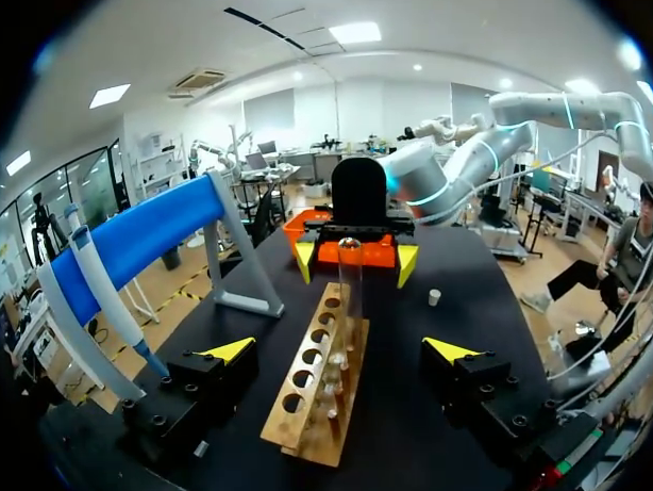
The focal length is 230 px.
<question>Depth estimate for pixel <275, 411>, please. Use cm. A rough figure will do.</question>
<answer>Around 17 centimetres.</answer>
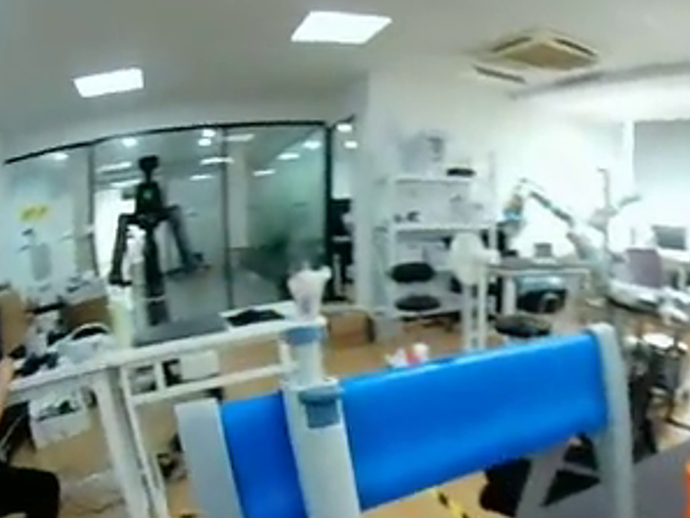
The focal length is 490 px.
<question>Depth estimate for pixel <394, 49>, please. Use cm. A rough figure will do.</question>
<answer>Around 415 centimetres.</answer>
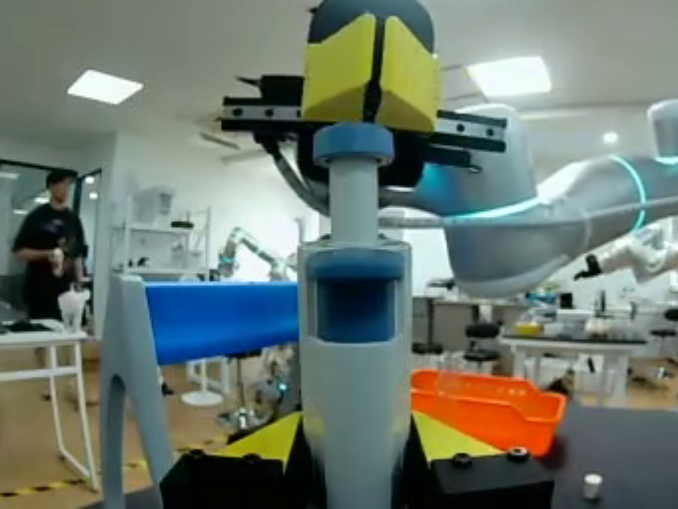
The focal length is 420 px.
<question>Depth estimate for pixel <172, 8>, please. Use cm. A rough figure will do.</question>
<answer>Around 223 centimetres.</answer>
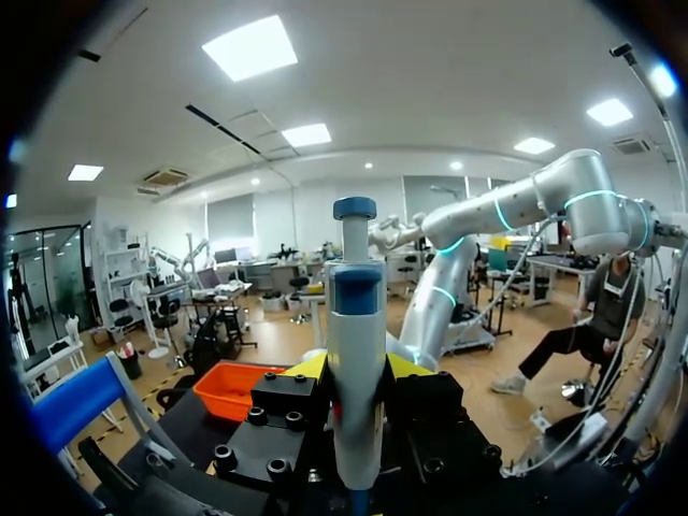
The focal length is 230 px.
<question>Depth estimate for pixel <202, 391>, please. Use cm. A rough figure will do.</question>
<answer>Around 43 centimetres.</answer>
